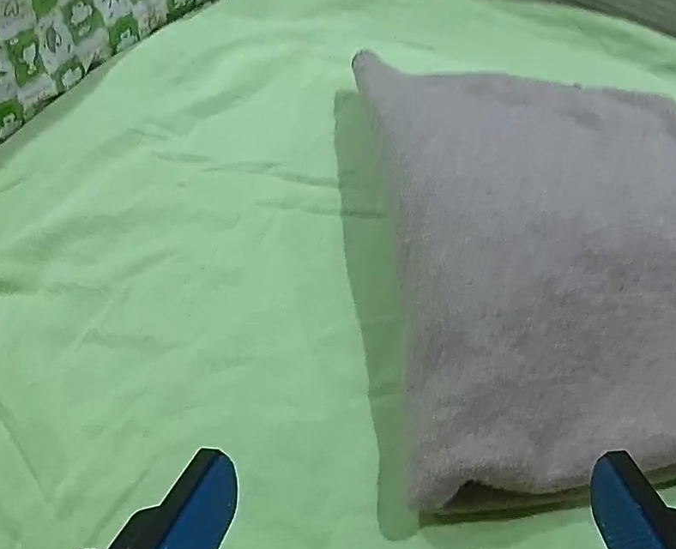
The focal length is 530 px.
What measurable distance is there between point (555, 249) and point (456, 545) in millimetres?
135

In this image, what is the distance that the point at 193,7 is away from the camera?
1.616 ft

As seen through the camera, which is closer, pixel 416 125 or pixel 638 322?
pixel 638 322

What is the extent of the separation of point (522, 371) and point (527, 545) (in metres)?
0.077

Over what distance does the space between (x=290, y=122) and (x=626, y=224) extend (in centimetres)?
24.7

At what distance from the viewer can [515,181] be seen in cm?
24.2

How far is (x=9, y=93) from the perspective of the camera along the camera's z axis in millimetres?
391

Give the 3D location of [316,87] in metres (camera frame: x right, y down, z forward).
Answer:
(-0.020, -0.149, 0.405)

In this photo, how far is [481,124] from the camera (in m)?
0.276

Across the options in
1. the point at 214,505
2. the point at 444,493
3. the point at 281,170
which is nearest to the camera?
the point at 214,505

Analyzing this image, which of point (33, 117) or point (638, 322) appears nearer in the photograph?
point (638, 322)

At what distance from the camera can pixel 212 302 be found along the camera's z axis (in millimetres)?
281

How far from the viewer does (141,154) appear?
362 millimetres

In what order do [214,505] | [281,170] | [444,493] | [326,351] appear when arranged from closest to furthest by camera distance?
[214,505] < [444,493] < [326,351] < [281,170]

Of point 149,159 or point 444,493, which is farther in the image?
point 149,159

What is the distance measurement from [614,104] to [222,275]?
27.1 cm

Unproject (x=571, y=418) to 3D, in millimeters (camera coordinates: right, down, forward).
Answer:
(90, 55, 185)

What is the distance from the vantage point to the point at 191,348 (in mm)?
262

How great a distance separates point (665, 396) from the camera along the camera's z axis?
0.605 feet

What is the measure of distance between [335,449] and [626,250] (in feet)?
0.532

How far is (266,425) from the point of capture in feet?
0.768

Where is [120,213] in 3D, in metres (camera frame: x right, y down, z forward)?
(-0.143, -0.041, 0.326)

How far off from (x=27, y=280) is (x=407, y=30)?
1.231 ft
